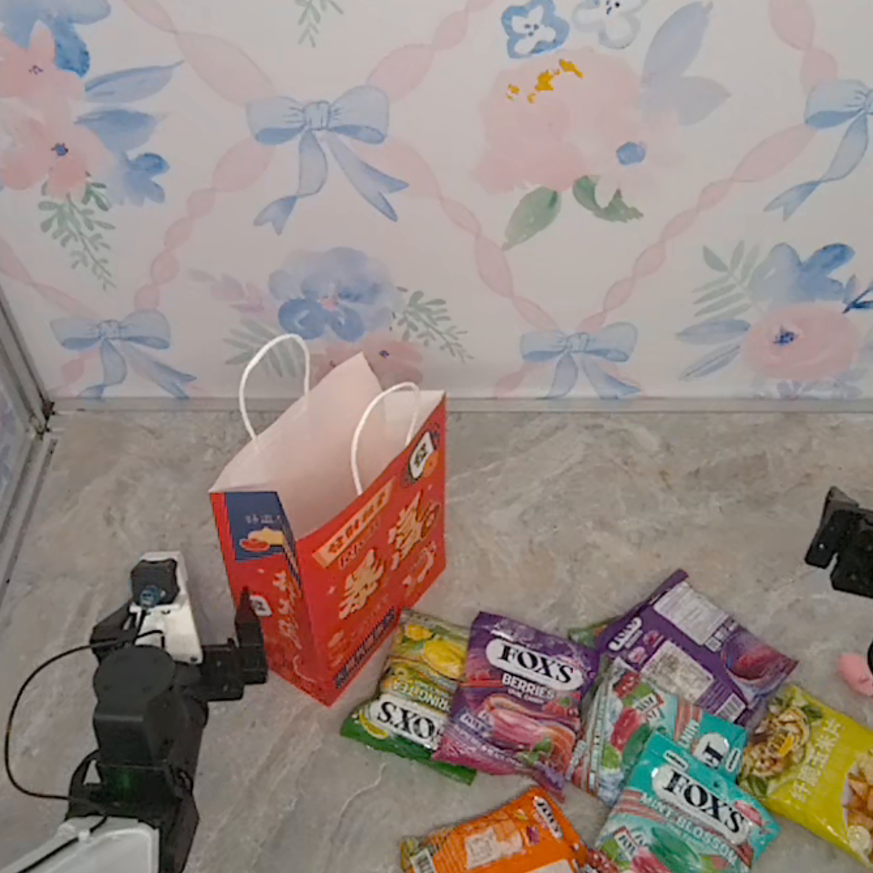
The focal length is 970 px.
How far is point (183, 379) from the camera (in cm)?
124.8
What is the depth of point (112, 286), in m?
1.133
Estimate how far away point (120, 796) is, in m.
0.703
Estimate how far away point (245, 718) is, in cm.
96.4
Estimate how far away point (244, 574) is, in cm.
88.5
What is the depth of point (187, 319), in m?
1.172
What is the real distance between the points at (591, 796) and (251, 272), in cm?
68.2
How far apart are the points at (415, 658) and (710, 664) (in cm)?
29.3
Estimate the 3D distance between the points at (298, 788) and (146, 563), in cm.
28.8
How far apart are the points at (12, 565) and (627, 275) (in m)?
0.776
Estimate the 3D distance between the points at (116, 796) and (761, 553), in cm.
72.4
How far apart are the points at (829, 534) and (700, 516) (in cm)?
32.6
